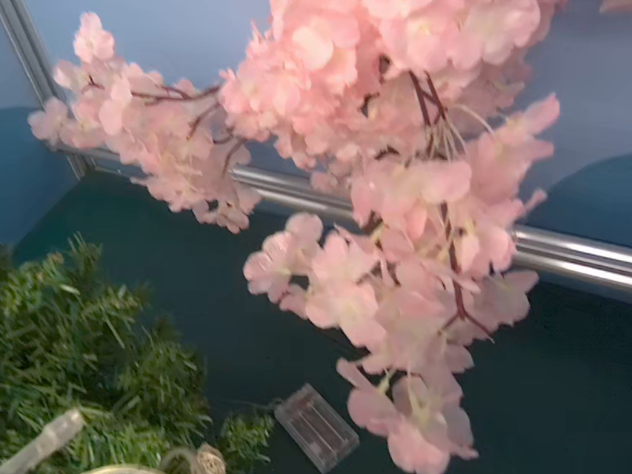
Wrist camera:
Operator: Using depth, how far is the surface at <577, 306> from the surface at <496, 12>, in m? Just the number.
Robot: 0.483
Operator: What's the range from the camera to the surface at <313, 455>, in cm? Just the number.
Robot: 52.9
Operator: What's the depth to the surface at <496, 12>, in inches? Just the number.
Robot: 10.3
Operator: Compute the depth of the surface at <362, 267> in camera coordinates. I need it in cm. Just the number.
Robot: 28.6
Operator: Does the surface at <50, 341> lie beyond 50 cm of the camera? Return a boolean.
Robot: false
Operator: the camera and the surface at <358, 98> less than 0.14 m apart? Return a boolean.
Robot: false
